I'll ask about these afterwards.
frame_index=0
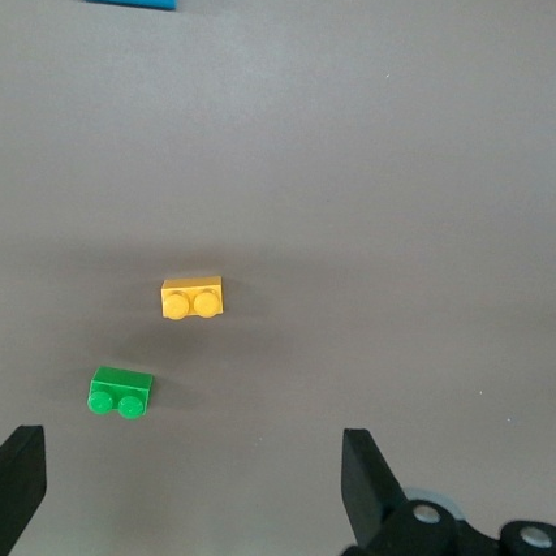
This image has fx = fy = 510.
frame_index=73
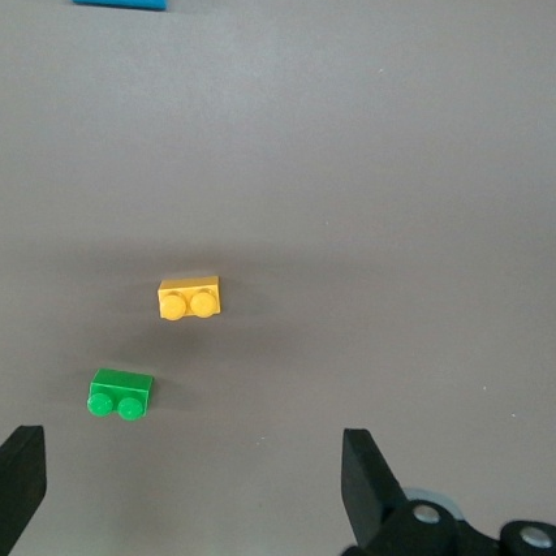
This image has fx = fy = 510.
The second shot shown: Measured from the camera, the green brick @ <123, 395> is 20.9 in away.
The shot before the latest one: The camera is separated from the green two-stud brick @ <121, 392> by 20.9 in.
